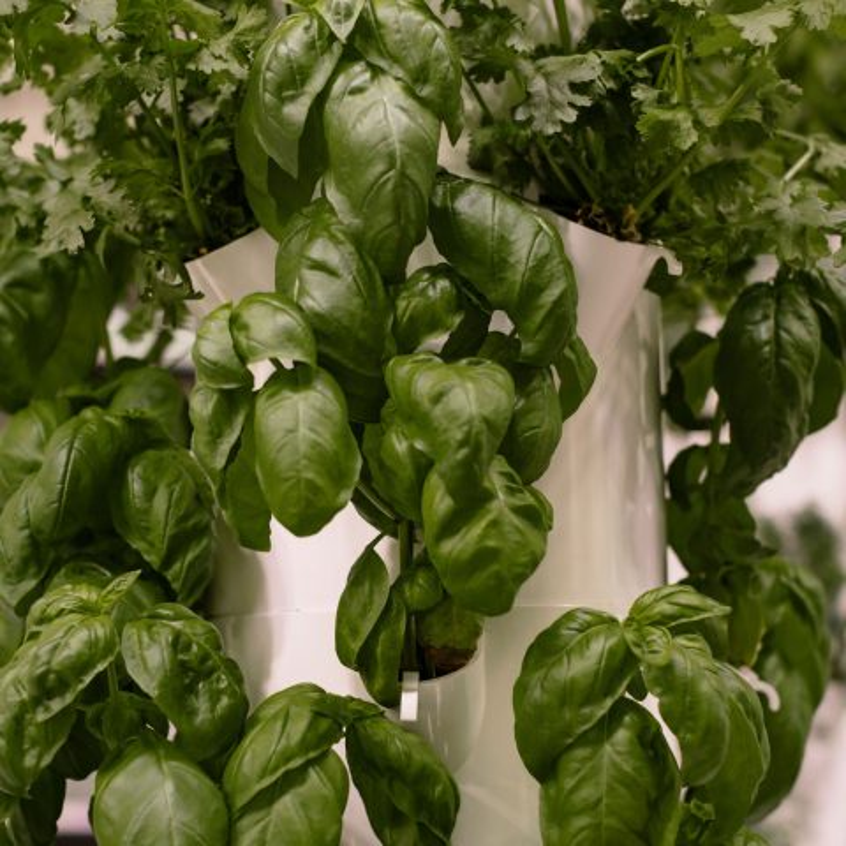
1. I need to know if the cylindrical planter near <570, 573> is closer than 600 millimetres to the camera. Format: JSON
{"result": false}
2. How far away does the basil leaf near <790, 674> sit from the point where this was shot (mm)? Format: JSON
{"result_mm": 1138}
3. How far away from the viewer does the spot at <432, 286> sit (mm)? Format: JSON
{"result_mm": 937}
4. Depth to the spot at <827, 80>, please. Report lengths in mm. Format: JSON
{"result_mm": 1314}
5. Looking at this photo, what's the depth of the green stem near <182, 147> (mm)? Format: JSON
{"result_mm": 1013}
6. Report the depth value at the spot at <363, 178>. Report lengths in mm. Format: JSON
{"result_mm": 921}
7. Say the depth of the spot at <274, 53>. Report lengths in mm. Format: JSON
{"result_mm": 939}
